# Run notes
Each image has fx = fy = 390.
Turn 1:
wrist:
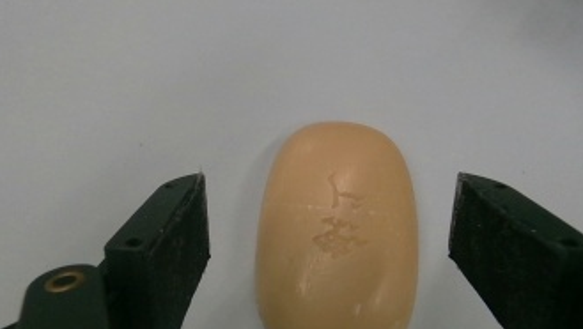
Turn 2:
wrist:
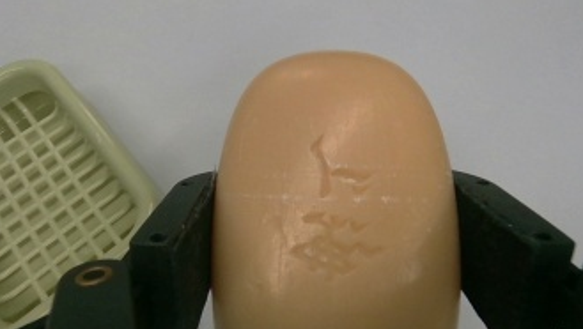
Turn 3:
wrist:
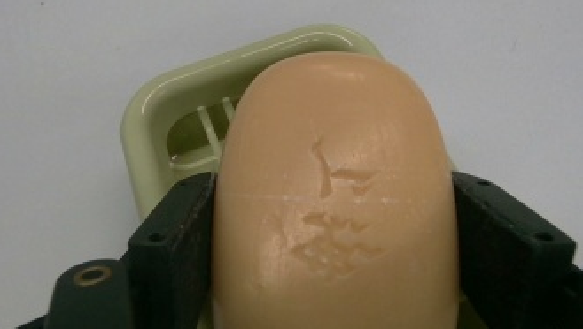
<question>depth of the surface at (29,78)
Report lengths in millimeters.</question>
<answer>164</answer>
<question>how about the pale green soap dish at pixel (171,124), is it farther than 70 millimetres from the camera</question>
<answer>yes</answer>
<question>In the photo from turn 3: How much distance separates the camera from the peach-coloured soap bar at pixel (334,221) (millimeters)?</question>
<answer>75</answer>
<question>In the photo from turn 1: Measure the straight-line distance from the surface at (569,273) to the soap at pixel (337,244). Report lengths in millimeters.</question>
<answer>73</answer>
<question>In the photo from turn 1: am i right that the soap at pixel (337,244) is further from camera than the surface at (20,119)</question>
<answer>no</answer>
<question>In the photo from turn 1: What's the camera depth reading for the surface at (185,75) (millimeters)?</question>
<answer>196</answer>
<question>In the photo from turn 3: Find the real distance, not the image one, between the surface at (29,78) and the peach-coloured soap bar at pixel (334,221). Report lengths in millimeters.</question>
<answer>158</answer>
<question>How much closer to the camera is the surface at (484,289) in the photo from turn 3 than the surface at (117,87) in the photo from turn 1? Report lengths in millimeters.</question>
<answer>114</answer>
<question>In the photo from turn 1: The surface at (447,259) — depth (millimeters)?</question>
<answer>151</answer>
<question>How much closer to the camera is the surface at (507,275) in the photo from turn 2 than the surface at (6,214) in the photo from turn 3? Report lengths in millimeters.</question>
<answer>68</answer>
